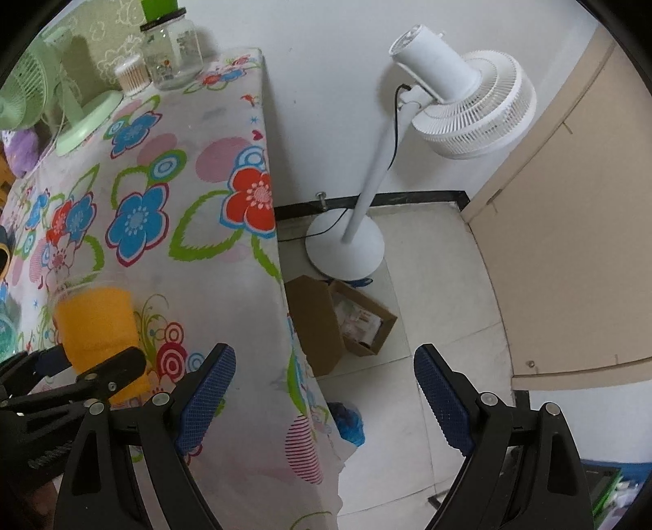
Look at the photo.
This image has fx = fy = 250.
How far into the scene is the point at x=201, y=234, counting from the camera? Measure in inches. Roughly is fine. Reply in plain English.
From where the picture was taken, the point at x=201, y=234 is about 7 in away.

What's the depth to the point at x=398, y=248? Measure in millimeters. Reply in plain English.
The distance from the camera to the point at x=398, y=248 is 1003 mm.

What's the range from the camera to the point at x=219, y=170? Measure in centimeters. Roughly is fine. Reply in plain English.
From the lens, the point at x=219, y=170 is about 20 cm away.

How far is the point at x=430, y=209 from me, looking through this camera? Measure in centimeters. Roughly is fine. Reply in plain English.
The camera is separated from the point at x=430, y=209 by 108 cm.

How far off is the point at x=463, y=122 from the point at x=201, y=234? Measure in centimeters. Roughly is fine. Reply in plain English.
The point at x=201, y=234 and the point at x=463, y=122 sit about 42 cm from each other.

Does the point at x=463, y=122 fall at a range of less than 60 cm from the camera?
yes

